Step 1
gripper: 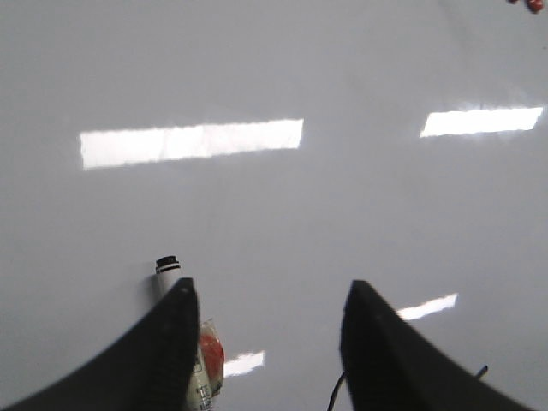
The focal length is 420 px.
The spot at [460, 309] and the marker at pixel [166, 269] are 0.261m apart.
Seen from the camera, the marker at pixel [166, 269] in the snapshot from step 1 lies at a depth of 0.274m.
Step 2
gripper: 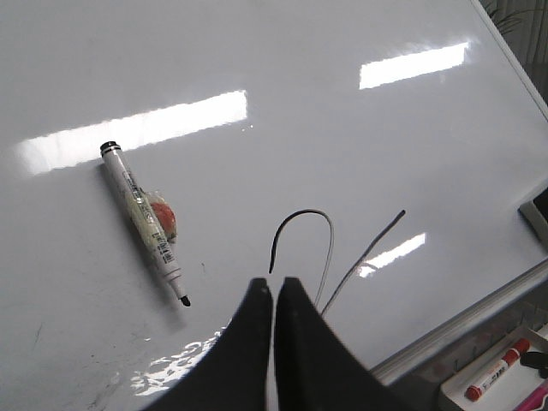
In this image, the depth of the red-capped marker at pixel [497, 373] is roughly 0.544m.
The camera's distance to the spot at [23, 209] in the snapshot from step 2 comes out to 0.290m.
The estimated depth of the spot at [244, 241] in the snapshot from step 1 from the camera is 0.308m.
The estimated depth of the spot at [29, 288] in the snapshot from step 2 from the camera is 0.276m.
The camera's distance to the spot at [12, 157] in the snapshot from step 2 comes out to 0.299m.
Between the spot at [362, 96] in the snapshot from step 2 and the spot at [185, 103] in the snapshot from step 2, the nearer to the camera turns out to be the spot at [185, 103] in the snapshot from step 2.
